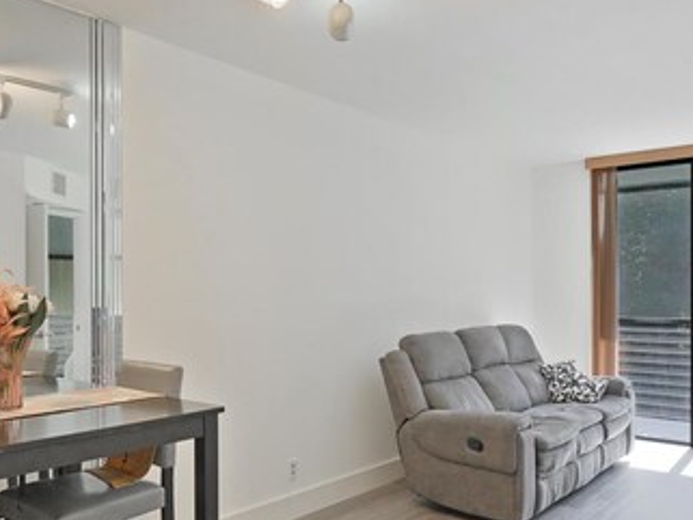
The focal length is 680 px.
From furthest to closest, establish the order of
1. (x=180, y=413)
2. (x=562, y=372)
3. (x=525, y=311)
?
(x=525, y=311) → (x=562, y=372) → (x=180, y=413)

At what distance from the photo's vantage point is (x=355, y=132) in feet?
14.6

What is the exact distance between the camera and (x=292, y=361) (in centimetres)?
389

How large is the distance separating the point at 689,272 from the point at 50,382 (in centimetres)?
490

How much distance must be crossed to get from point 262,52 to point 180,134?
57cm

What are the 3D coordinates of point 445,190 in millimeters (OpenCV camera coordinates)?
(766, -524, 5242)

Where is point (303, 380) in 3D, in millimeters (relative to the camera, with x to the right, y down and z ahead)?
(-254, 717, 3957)

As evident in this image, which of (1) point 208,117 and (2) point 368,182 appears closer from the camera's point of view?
(1) point 208,117

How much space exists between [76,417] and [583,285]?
494cm

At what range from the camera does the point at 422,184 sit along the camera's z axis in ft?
16.4

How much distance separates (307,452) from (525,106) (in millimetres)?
2549

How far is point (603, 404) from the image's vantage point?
483 cm

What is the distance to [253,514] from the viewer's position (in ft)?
11.7

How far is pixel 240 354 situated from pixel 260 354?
0.14 meters

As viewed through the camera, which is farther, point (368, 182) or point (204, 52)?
point (368, 182)

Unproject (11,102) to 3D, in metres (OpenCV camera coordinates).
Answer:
(-1.34, -0.63, 2.77)

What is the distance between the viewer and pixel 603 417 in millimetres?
4500

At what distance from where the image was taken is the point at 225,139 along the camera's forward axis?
3582mm

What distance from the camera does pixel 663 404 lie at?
563 centimetres

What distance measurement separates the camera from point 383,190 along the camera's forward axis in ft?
15.3

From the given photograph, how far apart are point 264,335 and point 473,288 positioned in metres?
2.31

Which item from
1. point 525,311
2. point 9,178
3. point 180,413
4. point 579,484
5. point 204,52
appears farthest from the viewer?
point 525,311

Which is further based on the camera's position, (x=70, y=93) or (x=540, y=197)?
(x=540, y=197)
